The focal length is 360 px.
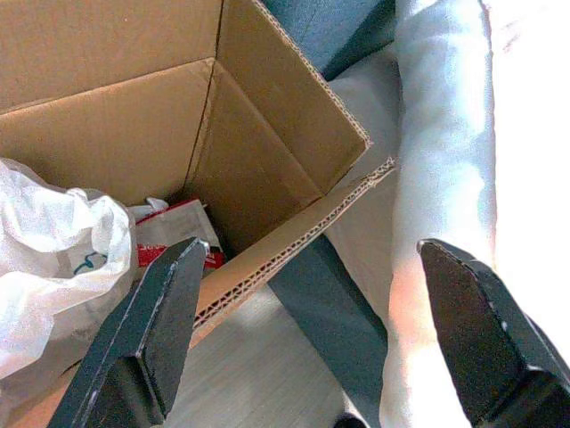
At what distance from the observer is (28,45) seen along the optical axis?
0.760 feet

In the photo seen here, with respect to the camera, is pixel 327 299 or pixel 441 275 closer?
pixel 441 275

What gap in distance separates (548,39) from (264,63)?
21.4 cm

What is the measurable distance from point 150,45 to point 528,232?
0.295m

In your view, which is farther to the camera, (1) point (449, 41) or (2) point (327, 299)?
(2) point (327, 299)

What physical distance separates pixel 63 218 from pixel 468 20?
0.326 m

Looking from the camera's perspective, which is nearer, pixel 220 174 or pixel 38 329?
pixel 38 329

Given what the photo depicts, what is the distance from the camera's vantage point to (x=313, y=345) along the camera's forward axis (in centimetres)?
63.0

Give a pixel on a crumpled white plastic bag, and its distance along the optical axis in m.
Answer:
[44, 259], 0.209 m

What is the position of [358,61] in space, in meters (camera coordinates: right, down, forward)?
(0.083, -0.171, 0.418)

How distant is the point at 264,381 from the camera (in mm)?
602

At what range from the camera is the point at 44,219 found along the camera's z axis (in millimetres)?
222

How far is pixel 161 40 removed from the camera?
0.973 feet

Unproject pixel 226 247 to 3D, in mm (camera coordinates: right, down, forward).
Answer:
(-93, 57, 565)

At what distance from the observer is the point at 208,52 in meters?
0.345

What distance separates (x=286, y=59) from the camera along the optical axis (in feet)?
0.987

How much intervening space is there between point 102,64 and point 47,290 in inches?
6.92

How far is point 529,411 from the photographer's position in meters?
0.067
